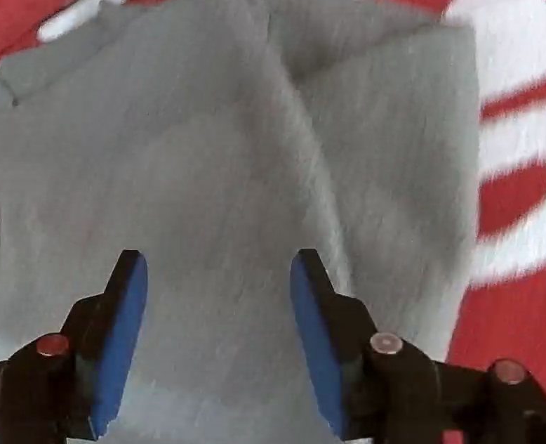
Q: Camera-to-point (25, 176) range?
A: The camera is 26.1 centimetres from point (25, 176).
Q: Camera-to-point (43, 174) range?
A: 25.4 centimetres, roughly.
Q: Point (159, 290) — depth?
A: The camera is 20.1 centimetres from point (159, 290).
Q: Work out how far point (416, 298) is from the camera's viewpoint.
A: 15.8 centimetres, roughly.
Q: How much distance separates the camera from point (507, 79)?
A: I'd estimate 15.2 centimetres.
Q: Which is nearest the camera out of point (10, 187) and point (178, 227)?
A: Point (178, 227), by the look of it.
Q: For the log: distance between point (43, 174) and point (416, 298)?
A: Somewhere around 23.4 centimetres.
